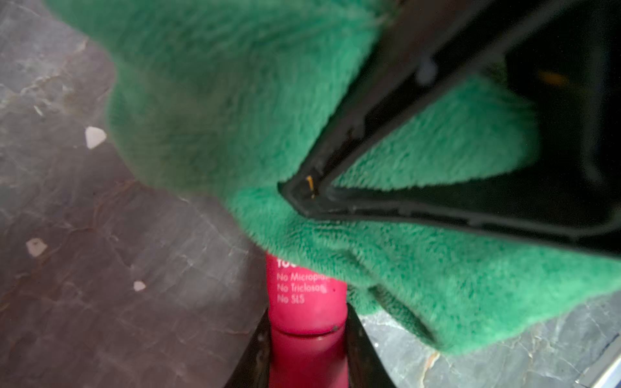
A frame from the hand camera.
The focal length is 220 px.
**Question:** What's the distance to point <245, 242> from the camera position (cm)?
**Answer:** Approximately 9.9 cm.

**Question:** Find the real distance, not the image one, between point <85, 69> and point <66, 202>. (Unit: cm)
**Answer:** Around 5.5 cm, point to point.

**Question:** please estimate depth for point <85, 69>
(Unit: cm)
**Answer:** Its depth is about 9.5 cm.

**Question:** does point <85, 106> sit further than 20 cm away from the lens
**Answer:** No

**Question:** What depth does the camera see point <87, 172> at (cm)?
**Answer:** About 9.4 cm from the camera.

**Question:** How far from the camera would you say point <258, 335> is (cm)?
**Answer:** About 7.5 cm from the camera.

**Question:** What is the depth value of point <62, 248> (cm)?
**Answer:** Roughly 9.2 cm from the viewpoint.

